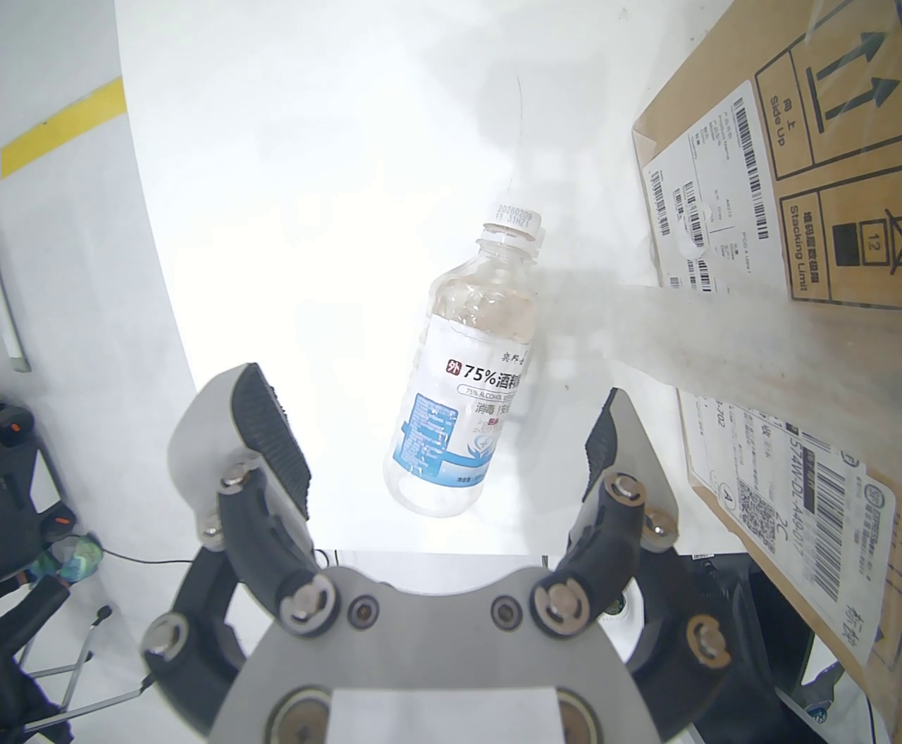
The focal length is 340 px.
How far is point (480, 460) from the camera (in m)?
0.191
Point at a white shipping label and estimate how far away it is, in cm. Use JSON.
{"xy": [793, 479], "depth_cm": 12.0}
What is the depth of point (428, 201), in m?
0.212
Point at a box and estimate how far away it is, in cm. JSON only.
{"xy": [769, 151], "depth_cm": 9.4}
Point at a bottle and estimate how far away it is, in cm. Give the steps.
Pixel: (471, 363)
Endpoints: (428, 515), (511, 206)
Span in the image = sqrt((511 - 428)^2 + (515 - 206)^2) = 320 px
Actual span ≈ 17.3 cm
Distance from the camera = focal length * actual span / span in the image = 340 * 17.3 / 320 = 18.4 cm
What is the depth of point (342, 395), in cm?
25.9
